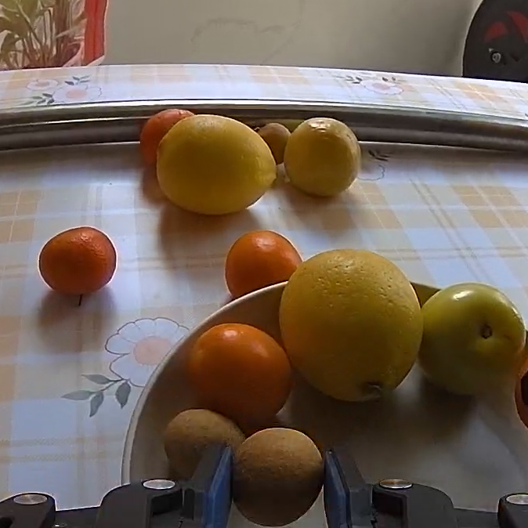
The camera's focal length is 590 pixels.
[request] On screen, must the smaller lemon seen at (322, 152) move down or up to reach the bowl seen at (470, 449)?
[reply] Down
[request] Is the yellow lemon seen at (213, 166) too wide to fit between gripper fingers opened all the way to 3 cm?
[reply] Yes
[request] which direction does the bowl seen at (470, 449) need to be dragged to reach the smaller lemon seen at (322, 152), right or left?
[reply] Left
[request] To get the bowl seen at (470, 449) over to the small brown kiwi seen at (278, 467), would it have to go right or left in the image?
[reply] Left
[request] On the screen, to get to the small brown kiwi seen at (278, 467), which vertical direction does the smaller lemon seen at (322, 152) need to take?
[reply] Down
